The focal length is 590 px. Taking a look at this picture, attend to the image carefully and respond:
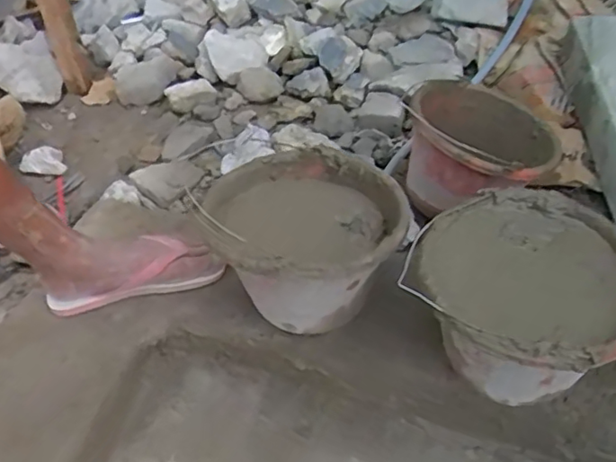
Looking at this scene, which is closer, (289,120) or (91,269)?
(91,269)

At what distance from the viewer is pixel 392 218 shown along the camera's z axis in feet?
2.450

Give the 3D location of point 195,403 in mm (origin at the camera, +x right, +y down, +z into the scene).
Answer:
(-154, 236, 814)

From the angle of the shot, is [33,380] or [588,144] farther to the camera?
[588,144]

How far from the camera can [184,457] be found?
2.553 feet

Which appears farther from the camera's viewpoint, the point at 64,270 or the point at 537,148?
the point at 537,148

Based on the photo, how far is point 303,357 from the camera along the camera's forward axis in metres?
0.775

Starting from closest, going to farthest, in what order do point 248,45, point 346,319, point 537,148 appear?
point 346,319, point 537,148, point 248,45

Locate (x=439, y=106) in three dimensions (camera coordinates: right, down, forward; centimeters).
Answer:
(22.6, -21.5, 101.7)

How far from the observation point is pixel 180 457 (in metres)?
0.778

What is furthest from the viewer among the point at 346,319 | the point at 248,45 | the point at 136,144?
the point at 248,45

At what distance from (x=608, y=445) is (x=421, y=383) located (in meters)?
0.224

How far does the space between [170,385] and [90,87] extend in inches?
29.69

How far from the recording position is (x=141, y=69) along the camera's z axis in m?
1.287

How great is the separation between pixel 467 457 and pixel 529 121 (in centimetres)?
55.2

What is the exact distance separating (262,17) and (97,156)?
0.496 meters

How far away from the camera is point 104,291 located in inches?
31.92

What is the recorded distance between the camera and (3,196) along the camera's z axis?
0.651m

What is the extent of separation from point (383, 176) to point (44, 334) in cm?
50.1

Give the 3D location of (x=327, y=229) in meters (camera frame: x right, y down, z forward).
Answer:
(0.025, -0.002, 0.749)

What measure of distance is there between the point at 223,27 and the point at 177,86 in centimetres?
21.5

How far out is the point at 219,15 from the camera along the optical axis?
1.342m

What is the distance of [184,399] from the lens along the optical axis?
2.678 feet
